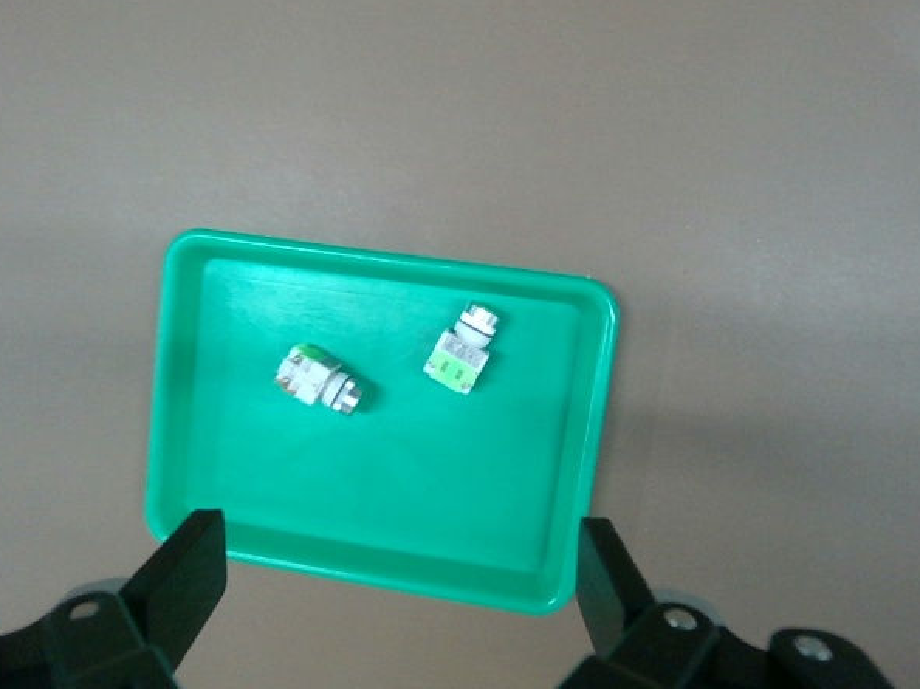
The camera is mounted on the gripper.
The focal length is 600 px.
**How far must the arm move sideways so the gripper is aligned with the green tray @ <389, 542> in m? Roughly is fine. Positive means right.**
-0.03

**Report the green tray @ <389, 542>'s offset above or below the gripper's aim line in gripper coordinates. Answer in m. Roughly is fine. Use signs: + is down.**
0.14

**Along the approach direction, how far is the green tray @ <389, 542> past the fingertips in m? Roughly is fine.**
0.30

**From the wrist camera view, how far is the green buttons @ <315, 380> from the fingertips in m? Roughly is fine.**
0.28

